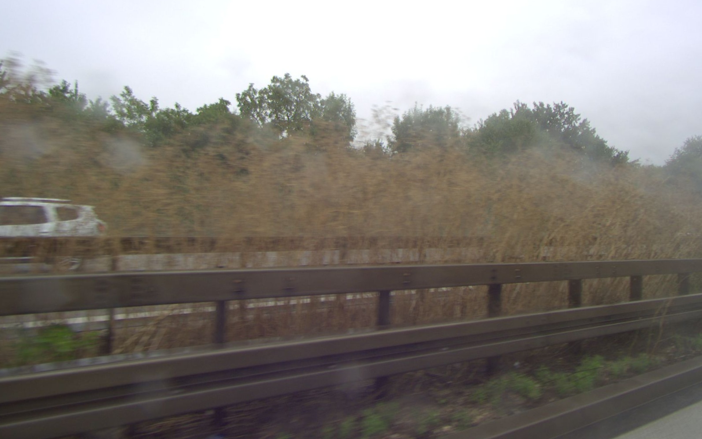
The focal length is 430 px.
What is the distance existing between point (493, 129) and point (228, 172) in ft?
160

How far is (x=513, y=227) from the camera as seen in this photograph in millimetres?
4448

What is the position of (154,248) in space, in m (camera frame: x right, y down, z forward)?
(-1.53, 0.22, 3.31)

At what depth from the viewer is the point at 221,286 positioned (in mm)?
2705

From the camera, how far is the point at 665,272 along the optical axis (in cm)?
644

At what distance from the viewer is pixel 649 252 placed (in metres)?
6.26

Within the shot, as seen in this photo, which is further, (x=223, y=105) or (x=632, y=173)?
(x=632, y=173)

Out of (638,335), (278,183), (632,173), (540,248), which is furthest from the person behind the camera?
(632,173)

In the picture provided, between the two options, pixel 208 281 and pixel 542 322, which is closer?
pixel 208 281

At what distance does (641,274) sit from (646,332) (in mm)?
1550

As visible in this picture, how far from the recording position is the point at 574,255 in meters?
5.60

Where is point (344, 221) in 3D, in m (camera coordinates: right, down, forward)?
(-0.06, 0.01, 3.25)

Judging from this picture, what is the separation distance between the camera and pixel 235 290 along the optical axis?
268cm

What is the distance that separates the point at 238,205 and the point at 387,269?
153 centimetres

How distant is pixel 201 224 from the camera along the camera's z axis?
329cm

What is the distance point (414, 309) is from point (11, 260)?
141 inches

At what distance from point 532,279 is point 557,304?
52cm

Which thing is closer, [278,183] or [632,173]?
[278,183]

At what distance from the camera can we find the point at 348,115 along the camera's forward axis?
13.2ft

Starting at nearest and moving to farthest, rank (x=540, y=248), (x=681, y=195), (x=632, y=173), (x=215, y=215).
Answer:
(x=215, y=215) → (x=540, y=248) → (x=632, y=173) → (x=681, y=195)

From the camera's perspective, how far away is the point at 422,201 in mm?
3637

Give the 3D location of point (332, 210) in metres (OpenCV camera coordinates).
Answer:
(-0.16, -0.07, 3.47)

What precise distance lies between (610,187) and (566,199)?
0.90 metres
